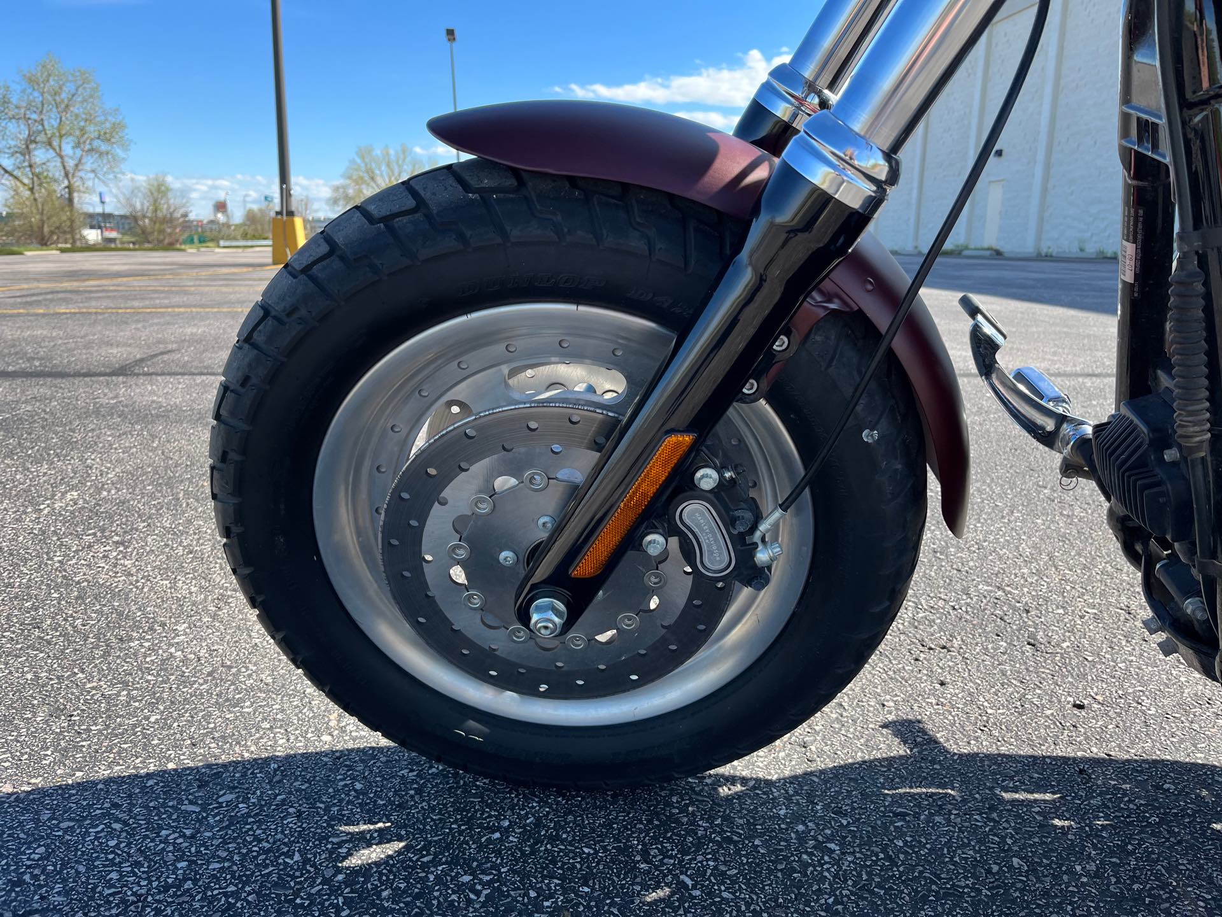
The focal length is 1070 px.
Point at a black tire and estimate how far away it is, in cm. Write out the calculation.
Pixel: (528, 262)
Endpoints: (244, 325), (900, 604)
Span in pixels = sqrt((900 - 244)**2 + (604 - 325)**2) = 713 px
Actual span ~ 60.9 cm
Distance = focal length * actual span / span in pixels = 1070 * 60.9 / 713 = 91.4 cm
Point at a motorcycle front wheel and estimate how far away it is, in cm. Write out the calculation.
Pixel: (499, 438)
Endpoints: (240, 335), (875, 643)
Span in pixels = sqrt((875 - 240)**2 + (643 - 335)**2) = 706 px
Actual span ~ 62.5 cm
Distance = focal length * actual span / span in pixels = 1070 * 62.5 / 706 = 94.7 cm
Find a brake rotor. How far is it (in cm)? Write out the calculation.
Pixel: (496, 539)
Endpoints: (408, 461), (670, 672)
Span in pixels = sqrt((670 - 408)**2 + (672 - 461)**2) = 336 px
Actual span ~ 30.0 cm
Distance = focal length * actual span / span in pixels = 1070 * 30.0 / 336 = 95.5 cm
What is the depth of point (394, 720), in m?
1.007
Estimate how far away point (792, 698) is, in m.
0.969
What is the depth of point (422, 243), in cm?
87.6
